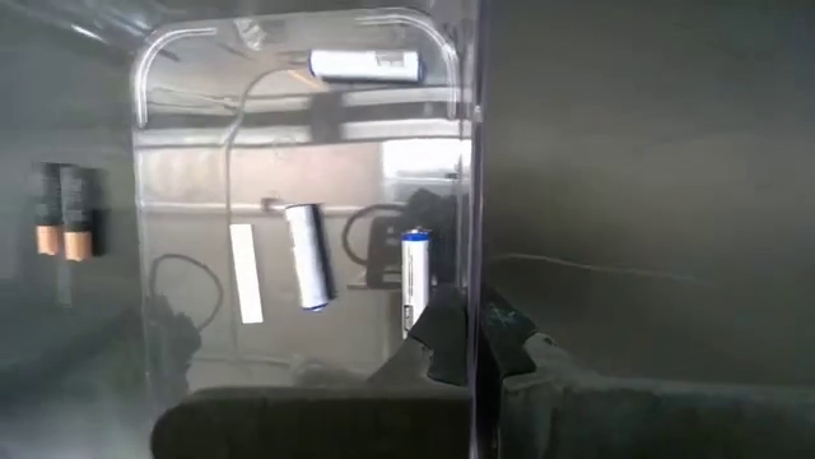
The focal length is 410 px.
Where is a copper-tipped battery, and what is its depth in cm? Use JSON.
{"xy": [46, 171], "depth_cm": 18.2}
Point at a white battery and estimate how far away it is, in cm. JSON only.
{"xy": [303, 214], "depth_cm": 16.2}
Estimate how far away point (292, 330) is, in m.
0.17
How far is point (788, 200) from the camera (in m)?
0.14
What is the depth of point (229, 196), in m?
0.17
